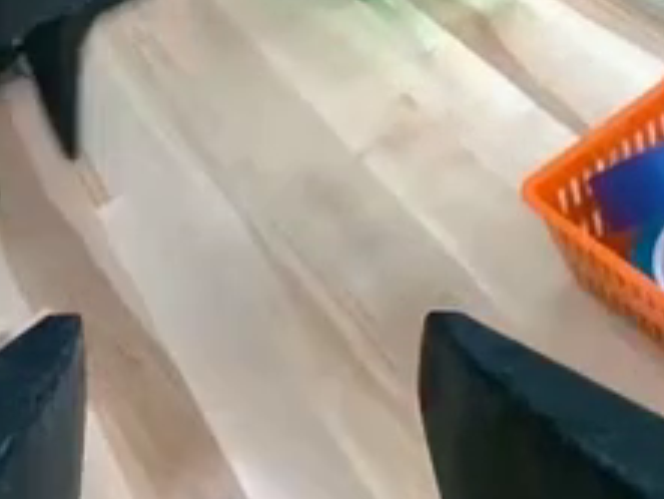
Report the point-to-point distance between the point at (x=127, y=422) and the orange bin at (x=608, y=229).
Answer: Straight line: 223 mm.
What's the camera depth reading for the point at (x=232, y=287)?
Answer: Looks like 481 mm.
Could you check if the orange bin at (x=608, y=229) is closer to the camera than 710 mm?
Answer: Yes.
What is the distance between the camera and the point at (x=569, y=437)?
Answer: Roughly 80 mm.
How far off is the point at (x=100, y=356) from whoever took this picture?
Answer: 471 mm.
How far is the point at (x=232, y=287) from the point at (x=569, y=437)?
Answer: ~407 mm
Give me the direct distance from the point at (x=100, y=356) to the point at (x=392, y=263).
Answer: Estimated: 147 mm.
